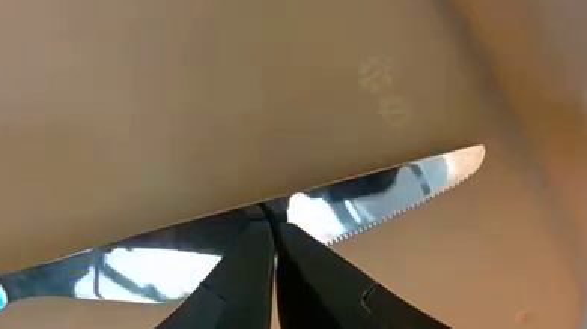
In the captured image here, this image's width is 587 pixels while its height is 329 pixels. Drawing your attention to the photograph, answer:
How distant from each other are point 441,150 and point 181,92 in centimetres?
6.0

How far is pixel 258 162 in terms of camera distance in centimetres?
10.7

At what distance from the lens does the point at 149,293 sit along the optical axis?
0.346ft

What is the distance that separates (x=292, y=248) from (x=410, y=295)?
4.6cm

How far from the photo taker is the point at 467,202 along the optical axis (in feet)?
0.397

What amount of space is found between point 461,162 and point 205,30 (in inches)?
2.56

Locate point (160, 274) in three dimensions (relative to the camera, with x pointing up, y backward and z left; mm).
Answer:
(-24, -105, 29)

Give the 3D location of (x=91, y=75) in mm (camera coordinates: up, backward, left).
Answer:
(18, -94, 41)

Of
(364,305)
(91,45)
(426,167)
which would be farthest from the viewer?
(426,167)

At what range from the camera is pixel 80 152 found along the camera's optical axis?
0.095 metres

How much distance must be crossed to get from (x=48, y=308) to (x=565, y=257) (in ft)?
0.408

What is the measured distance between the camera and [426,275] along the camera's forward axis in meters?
0.123

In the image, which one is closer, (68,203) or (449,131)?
(68,203)

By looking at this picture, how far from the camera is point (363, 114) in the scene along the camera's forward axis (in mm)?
111

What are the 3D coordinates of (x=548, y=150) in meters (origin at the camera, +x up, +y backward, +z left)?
(0.003, -0.122, -0.059)

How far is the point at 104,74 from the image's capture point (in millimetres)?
95

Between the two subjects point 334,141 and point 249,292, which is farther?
point 334,141

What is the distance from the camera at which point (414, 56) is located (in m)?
0.111

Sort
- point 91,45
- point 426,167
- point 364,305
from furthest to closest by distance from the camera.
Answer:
point 426,167, point 91,45, point 364,305

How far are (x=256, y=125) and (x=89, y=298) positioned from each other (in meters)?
0.052

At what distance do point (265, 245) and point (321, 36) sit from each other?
0.150ft

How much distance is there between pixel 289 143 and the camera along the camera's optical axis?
10.8 centimetres

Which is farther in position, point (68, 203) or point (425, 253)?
point (425, 253)
